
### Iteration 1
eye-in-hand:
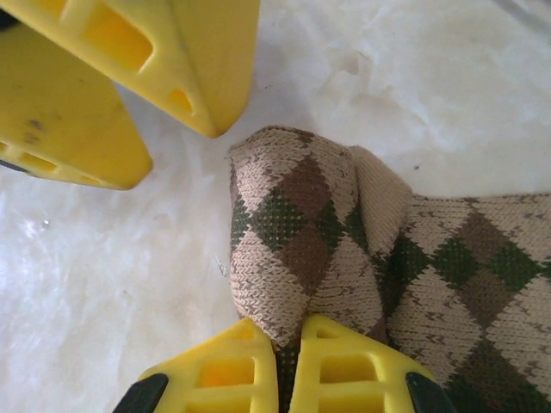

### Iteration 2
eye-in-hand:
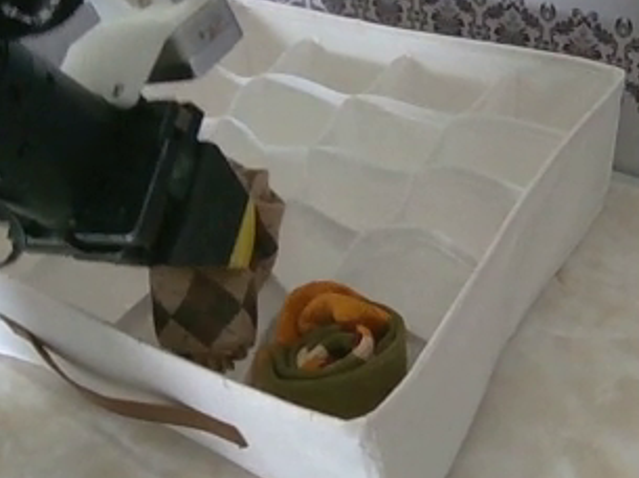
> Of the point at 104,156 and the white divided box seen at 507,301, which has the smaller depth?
The point at 104,156.
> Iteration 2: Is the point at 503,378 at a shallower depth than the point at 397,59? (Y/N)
Y.
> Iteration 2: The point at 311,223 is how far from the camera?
47.9 centimetres.
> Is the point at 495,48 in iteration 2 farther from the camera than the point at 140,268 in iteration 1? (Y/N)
Y.
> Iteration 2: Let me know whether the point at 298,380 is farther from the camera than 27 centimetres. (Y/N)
Y.
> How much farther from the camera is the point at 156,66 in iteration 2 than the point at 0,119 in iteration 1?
27.1 centimetres.
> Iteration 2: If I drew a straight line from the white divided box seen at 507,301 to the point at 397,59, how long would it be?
23.2 centimetres.
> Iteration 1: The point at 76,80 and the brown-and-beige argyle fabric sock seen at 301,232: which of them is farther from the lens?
The point at 76,80.
